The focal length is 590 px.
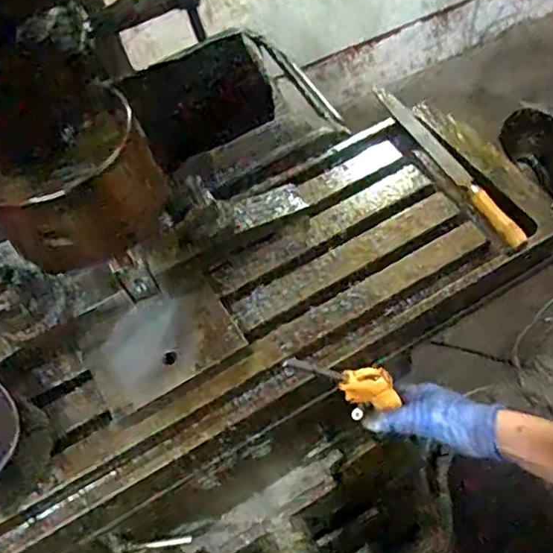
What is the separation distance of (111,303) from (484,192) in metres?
0.376

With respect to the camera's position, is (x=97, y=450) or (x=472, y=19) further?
(x=472, y=19)

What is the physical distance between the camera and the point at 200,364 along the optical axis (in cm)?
52.5

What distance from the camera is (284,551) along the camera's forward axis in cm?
61.3

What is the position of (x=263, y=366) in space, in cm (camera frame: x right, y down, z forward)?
(-1.2, 8.3, 54.4)

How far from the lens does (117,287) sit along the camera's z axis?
56.4cm

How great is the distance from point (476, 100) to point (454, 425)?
1.946 meters

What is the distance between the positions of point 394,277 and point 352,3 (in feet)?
4.975

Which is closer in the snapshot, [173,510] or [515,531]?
[515,531]

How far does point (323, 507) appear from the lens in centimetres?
62.5

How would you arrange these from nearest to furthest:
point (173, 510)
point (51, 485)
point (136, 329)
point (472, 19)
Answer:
point (51, 485)
point (136, 329)
point (173, 510)
point (472, 19)

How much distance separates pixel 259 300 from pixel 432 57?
1825mm

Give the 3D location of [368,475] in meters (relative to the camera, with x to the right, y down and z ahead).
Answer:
(0.100, 0.218, 0.627)

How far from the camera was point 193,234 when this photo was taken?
588 millimetres

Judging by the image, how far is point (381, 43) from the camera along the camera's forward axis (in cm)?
202.2

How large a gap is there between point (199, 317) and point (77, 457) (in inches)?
6.23

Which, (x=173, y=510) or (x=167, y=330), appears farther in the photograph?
(x=173, y=510)

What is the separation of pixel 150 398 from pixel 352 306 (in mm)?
196

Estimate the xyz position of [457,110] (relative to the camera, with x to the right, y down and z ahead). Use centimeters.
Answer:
(68.0, -62.1, 223.1)

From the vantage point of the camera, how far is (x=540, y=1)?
2.128 metres

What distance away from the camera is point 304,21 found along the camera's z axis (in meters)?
1.800

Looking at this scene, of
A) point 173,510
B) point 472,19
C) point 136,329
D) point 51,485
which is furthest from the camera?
point 472,19

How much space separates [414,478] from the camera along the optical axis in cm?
61.2
